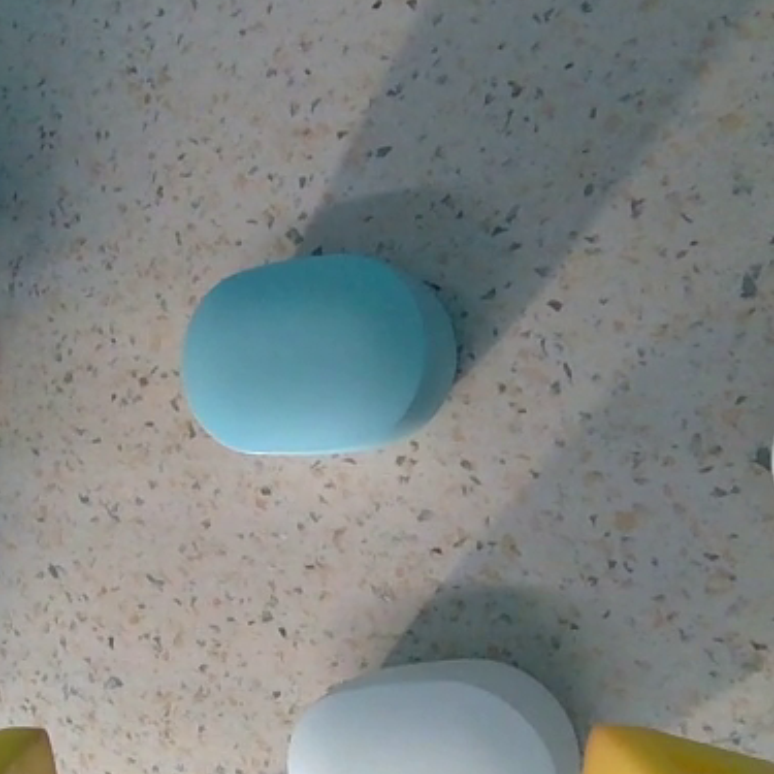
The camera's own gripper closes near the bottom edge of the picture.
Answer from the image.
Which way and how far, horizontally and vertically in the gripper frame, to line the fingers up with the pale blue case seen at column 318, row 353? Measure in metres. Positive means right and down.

+0.001, -0.022

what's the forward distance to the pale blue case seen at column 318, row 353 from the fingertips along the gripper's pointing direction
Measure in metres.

0.086

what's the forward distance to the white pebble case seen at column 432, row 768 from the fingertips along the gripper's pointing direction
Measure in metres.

0.045

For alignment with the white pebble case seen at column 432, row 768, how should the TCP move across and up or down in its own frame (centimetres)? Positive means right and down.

+2.3, +4.7

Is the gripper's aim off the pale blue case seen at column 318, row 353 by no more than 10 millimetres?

no

